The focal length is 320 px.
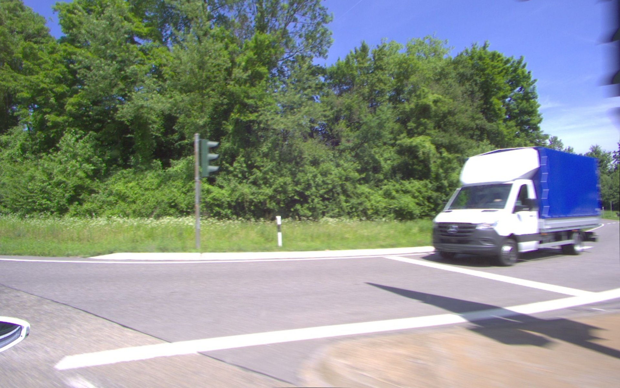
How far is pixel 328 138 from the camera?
29401 millimetres

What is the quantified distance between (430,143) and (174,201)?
1879 cm

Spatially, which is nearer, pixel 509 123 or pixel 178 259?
pixel 178 259

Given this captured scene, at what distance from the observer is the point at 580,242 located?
1049 centimetres

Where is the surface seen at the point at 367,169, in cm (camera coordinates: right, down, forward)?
(473, -237, 2614)

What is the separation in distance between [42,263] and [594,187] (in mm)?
17000

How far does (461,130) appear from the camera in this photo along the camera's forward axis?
3086 centimetres

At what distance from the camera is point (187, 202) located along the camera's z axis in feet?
64.3

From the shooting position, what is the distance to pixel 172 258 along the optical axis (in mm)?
9105

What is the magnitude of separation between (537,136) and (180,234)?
43.6m

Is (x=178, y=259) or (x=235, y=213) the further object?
(x=235, y=213)

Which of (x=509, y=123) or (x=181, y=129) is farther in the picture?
(x=509, y=123)

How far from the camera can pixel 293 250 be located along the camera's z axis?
393 inches

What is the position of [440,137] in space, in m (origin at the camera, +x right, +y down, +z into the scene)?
(12.31, -5.71, 30.05)

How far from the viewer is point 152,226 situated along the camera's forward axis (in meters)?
13.4

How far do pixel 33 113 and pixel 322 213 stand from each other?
23.0 metres

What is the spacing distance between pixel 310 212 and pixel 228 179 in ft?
20.2

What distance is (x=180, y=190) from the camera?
1983 centimetres

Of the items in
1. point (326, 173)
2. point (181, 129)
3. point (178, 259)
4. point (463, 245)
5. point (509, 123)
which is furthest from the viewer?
point (509, 123)

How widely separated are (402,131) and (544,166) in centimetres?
2063

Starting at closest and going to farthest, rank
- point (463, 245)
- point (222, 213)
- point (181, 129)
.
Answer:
point (463, 245)
point (222, 213)
point (181, 129)

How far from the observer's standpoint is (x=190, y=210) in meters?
19.6

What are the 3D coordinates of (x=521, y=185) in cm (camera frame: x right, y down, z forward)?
(573, -37, 862)
